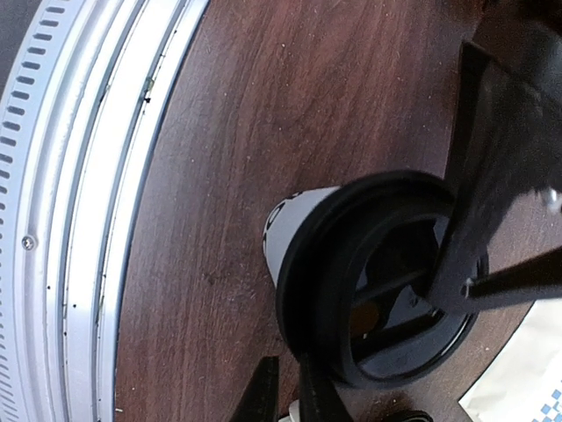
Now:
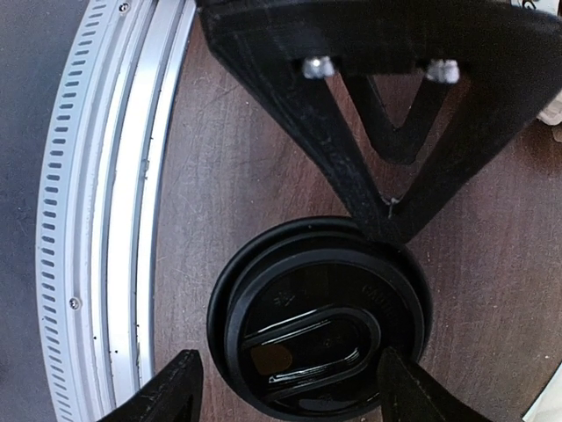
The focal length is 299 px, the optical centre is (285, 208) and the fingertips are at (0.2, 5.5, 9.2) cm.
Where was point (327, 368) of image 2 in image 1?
[410, 324]
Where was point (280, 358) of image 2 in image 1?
[370, 316]
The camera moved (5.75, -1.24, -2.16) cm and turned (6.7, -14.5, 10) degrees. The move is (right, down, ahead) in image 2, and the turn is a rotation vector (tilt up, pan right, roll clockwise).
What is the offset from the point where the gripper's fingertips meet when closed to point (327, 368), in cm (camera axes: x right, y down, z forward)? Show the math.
In image 1: (410, 324)
Lens distortion: too large to triangulate
Depth ≈ 9.4 cm
Right of the camera ≈ 1.5 cm
Down from the camera ≈ 5.6 cm
From the fingertips = (right, down, depth) - fingertips = (1.5, 5.6, 9.4) - (0.2, 5.5, 9.2) = (1.3, 0.1, 0.2) cm
Between the fingers? yes
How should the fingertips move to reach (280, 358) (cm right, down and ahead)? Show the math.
In image 1: (370, 316)
Lens distortion: large, but it mostly cancels out here
With the camera's turn undone = (370, 316) rotated by (-6.7, 14.5, -10) degrees = (493, 347)
Disparity in x = 493 - 280 = 213 px
Pixels from centre = 493 - 285 = 208 px
Depth = (focal length · move right - pixels from centre · move ahead) / disparity = (299 · 5.75 - 208 · (-2.16)) / 213 = (1719.25 - (-449.28)) / 213 = 2168.53 / 213 = 10.2 cm
Right of the camera ≈ -0.2 cm
Down from the camera ≈ 5.6 cm
From the fingertips = (right, down, depth) - fingertips = (-0.2, 5.6, 10.2) - (0.2, 5.5, 9.2) = (-0.4, 0.1, 1.0) cm
Between the fingers? maybe
